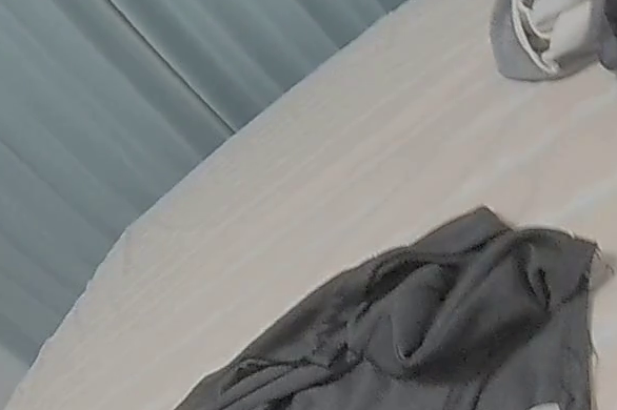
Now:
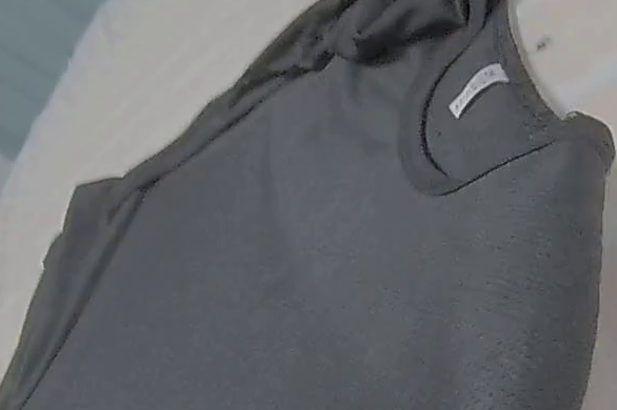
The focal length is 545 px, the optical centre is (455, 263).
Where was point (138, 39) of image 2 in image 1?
[151, 273]
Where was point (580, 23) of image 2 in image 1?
out of view
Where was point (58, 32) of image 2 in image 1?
[87, 245]
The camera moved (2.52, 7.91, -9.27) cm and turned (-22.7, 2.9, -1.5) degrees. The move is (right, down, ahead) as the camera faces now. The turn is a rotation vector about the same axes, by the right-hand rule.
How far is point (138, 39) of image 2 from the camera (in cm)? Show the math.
In image 1: (151, 273)
Lens distortion: too large to triangulate
Depth by eye ≈ 77.3 cm
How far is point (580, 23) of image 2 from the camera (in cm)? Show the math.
In image 1: out of view, so can't triangulate
Depth by eye ≈ 25.1 cm
